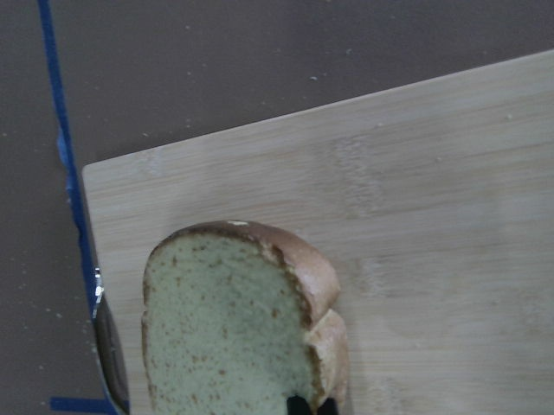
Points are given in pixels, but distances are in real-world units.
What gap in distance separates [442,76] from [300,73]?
71 millimetres

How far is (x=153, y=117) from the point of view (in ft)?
0.801

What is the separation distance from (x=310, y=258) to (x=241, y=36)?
0.134 m

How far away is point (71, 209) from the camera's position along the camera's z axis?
0.271 m

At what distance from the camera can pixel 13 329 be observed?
0.981 feet

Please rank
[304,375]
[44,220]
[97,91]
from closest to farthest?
[304,375] < [97,91] < [44,220]

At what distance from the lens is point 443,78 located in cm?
17.5

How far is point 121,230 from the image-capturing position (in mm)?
239

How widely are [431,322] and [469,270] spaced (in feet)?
0.098

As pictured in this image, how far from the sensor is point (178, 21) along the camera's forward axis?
234 millimetres

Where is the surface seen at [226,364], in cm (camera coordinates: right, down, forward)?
(-2.1, 6.4, 16.2)

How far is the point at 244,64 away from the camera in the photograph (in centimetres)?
22.2

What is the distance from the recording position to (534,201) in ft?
0.544

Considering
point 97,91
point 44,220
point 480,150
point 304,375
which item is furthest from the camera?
point 44,220

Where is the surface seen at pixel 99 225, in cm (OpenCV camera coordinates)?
(-10.8, 1.2, 24.3)

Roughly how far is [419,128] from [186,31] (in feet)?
0.474

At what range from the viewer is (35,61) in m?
0.272

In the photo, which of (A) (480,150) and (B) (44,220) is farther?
(B) (44,220)

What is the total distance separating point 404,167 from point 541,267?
0.229ft

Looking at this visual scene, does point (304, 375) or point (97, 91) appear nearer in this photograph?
point (304, 375)

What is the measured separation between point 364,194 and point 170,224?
0.110 metres

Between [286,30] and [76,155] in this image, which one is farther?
[76,155]

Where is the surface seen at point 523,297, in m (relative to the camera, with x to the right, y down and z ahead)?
(0.104, 0.039, 0.170)
